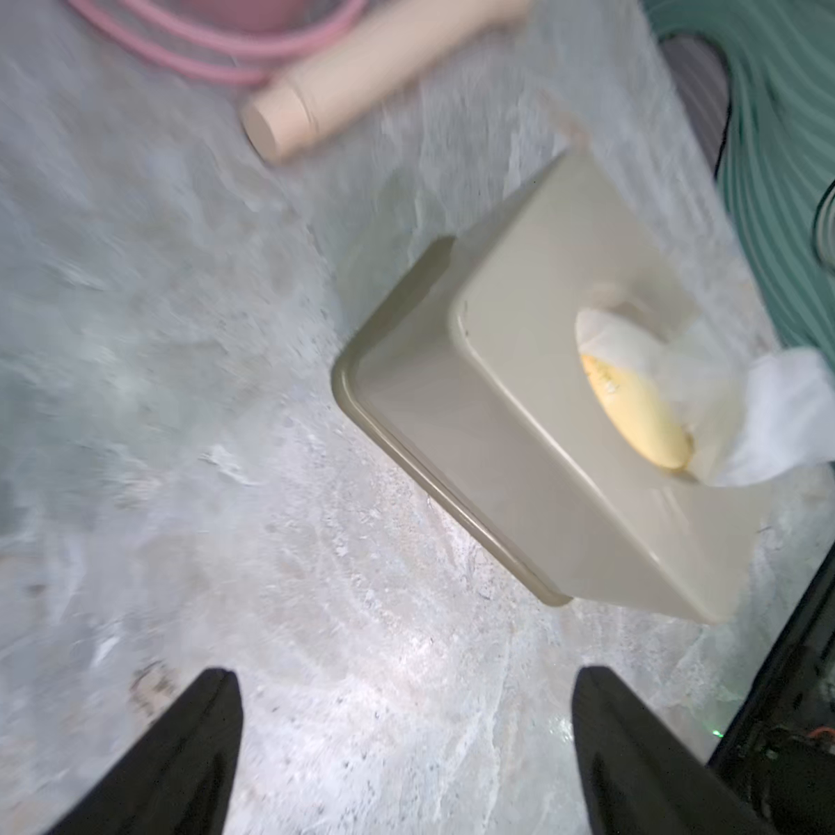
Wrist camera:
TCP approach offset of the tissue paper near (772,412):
91 mm.
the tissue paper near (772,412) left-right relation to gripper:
Right.
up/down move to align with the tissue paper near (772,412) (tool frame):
15 mm up.
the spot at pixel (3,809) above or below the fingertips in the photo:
Below.
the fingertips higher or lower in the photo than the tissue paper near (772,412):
Lower.
